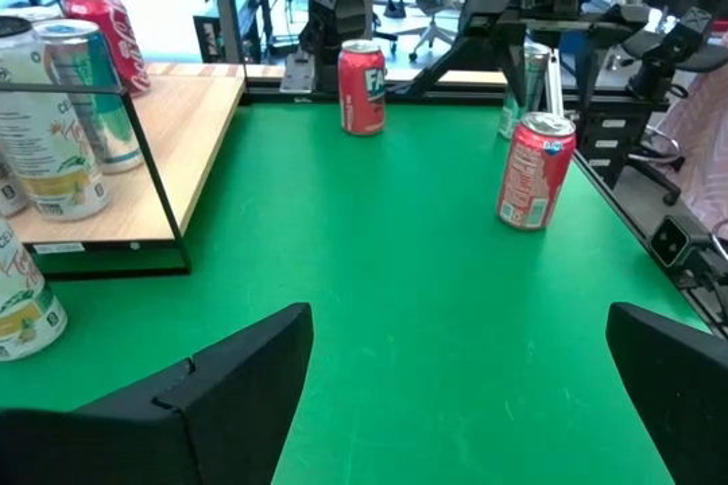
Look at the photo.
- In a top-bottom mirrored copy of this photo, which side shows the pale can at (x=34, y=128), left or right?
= left
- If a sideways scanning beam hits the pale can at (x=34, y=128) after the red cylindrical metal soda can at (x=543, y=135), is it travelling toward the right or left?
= left
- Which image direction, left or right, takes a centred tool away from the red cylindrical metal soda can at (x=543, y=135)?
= left
